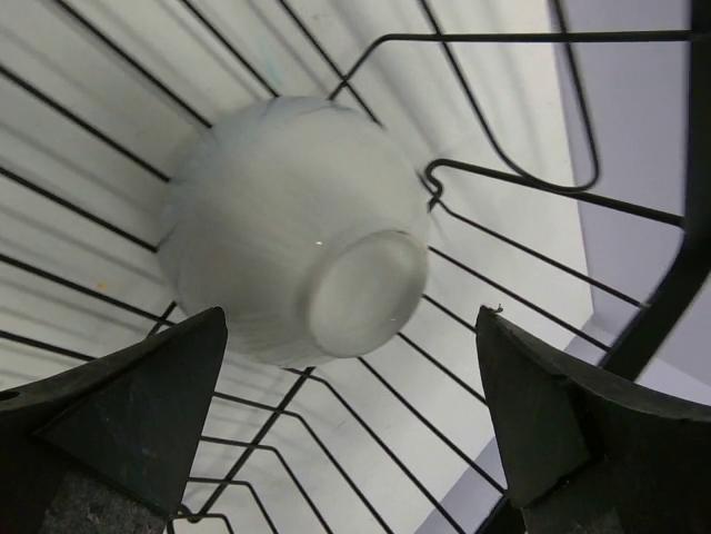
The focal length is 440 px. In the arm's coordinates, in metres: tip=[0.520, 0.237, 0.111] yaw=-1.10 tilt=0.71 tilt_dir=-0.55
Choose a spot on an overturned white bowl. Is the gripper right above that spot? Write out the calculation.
Overturned white bowl: pixel (291, 258)
Going straight down, the gripper lands at: (336, 308)
Gap right in the picture ≈ -0.012 m
Gap up in the picture ≈ 0.020 m
Picture right, in the arm's axes = (cos(yaw), sin(yaw)) = (cos(-1.10), sin(-1.10)) = (0.454, -0.891)
Picture up, in the arm's axes = (-sin(yaw), cos(yaw)) = (0.891, 0.454)
Move = gap right × picture right + gap up × picture up = -0.012 × (0.454, -0.891) + 0.020 × (0.891, 0.454) = (0.012, 0.020) m
Target = tip + move = (0.520, 0.237) + (0.012, 0.020) = (0.532, 0.257) m
Length of the move = √(0.012² + 0.020²) = 0.023 m
Lined up (within 0.02 m)? 0.023 ≥ 0.02, so no
